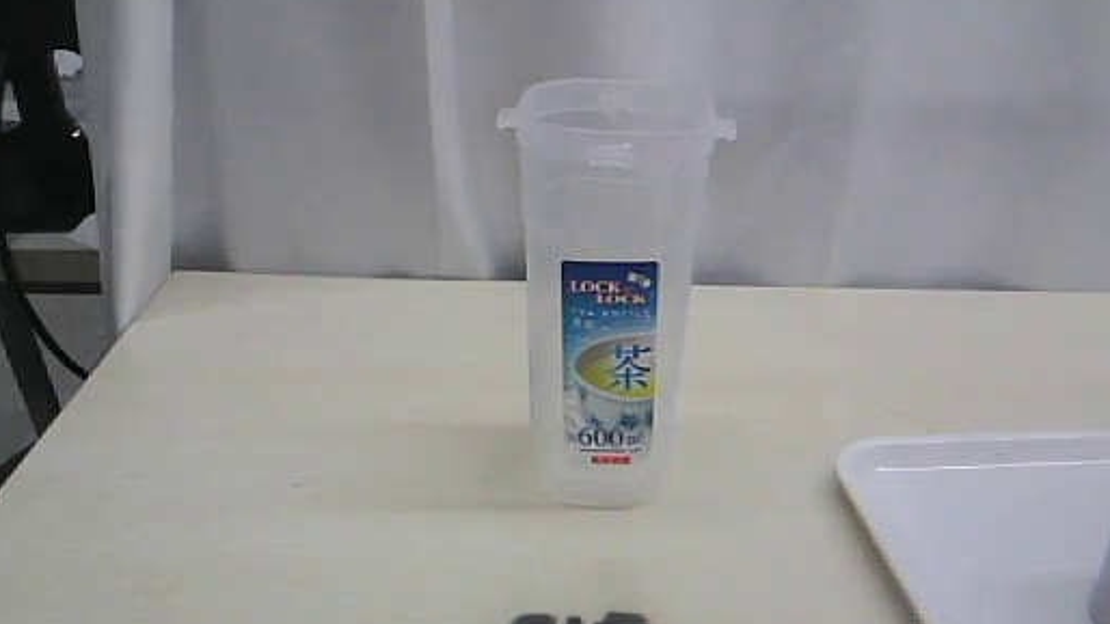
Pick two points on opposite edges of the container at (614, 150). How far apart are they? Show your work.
Physical size: about 17.9 cm
Edges: (616, 83), (616, 506)
Size in pixels = 506 - 83 = 423 px
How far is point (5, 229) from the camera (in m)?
0.717
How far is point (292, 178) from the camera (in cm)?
64.1
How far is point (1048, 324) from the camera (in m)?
0.650
